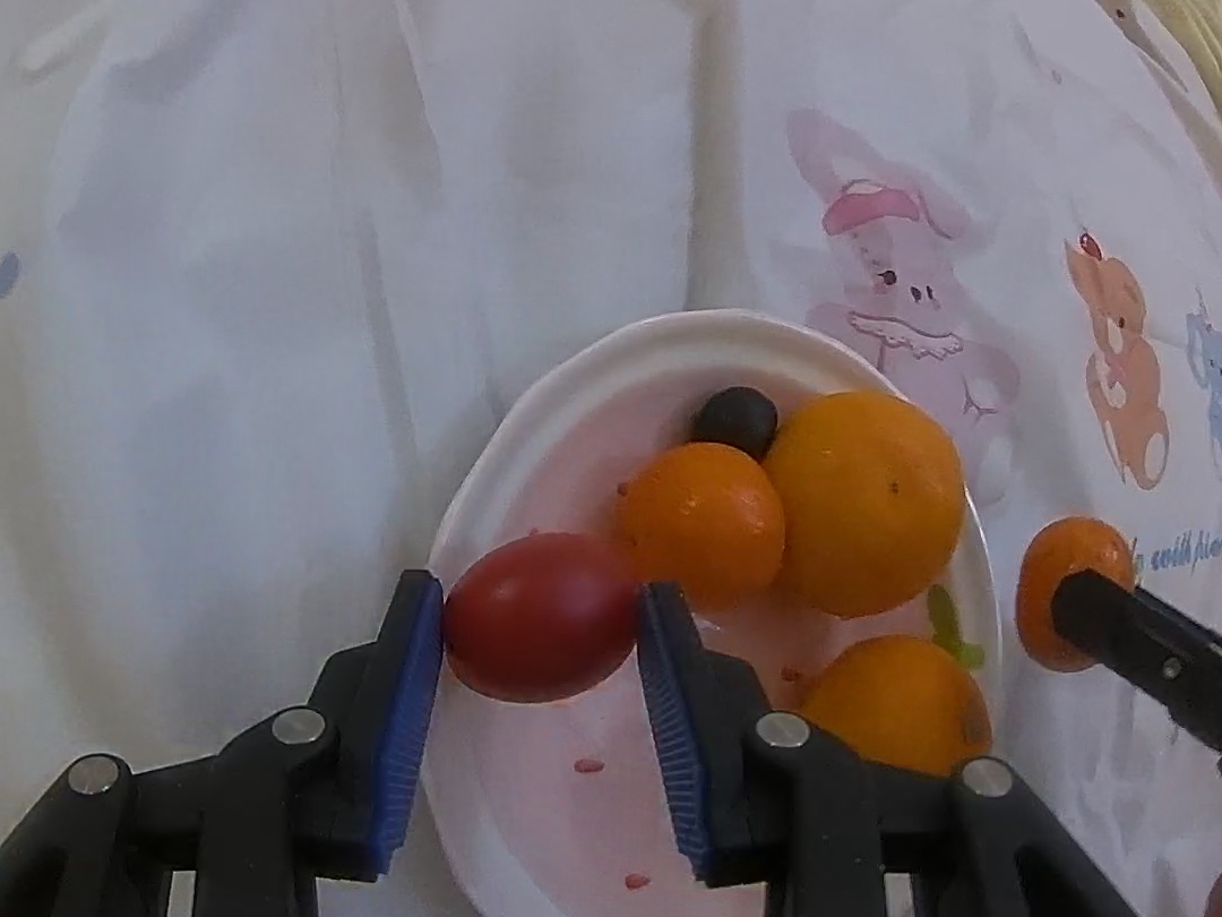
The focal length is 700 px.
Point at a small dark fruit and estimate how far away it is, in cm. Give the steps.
Location: (738, 420)
Edges: (699, 408), (776, 431)
Apparent size = sqrt((776 - 699)^2 + (431 - 408)^2) = 80 px
Actual size: about 2.2 cm
Depth = focal length * actual size / apparent size = 700 * 2.2 / 80 = 19.3 cm
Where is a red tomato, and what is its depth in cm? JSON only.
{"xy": [542, 618], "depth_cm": 11.0}
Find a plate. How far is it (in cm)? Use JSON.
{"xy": [500, 873], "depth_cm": 13.1}
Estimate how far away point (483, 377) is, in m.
0.174
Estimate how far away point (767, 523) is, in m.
0.163
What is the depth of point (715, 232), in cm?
20.8
